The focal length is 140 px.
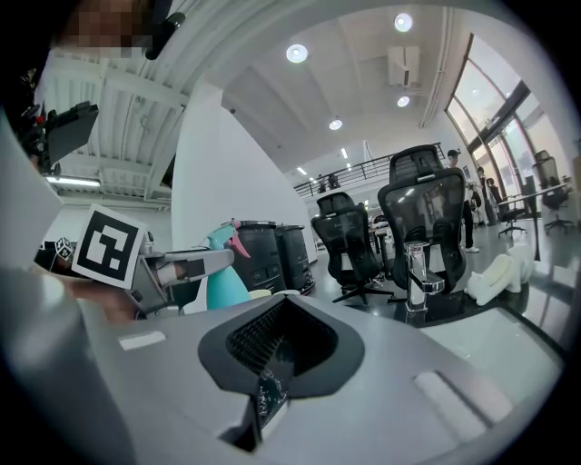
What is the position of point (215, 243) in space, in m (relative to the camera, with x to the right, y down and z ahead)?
(-0.123, 0.024, 0.208)

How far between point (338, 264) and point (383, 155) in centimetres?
629.7

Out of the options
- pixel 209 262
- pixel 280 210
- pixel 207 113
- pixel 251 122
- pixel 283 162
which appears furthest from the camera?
pixel 283 162

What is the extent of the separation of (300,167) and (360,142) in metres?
3.180

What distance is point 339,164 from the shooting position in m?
6.212

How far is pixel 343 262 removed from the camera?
114.8 centimetres

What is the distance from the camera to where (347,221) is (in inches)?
41.86

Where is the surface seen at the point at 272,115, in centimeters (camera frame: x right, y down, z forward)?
(-66.2, -429.1, 429.2)

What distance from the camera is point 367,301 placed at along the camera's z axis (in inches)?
47.25

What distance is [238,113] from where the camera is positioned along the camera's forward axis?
4054 millimetres

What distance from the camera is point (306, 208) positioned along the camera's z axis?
468.2 centimetres

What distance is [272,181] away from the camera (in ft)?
9.772

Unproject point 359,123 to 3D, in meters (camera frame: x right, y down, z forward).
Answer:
(2.732, -4.176, 4.247)

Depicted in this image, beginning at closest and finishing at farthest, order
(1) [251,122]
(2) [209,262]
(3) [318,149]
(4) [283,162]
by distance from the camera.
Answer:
(2) [209,262] → (1) [251,122] → (3) [318,149] → (4) [283,162]

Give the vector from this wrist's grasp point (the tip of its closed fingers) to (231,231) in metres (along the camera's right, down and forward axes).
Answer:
(-0.099, -0.050, 0.131)

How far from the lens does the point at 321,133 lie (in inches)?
194.68

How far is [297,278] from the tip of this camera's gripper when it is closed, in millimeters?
1701

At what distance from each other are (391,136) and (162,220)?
8912 mm

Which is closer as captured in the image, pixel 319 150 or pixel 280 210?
pixel 280 210

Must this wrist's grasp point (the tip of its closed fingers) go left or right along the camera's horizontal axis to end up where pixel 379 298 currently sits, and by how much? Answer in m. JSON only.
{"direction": "right", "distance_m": 0.955}

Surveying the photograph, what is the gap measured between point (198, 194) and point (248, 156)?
207.9 cm

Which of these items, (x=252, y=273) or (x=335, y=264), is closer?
(x=252, y=273)

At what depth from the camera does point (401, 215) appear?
0.640m

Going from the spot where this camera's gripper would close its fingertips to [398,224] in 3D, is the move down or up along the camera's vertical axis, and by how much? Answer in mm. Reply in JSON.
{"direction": "up", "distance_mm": 79}

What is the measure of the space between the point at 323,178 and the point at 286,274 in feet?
18.378

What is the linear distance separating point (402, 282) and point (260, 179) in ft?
8.452
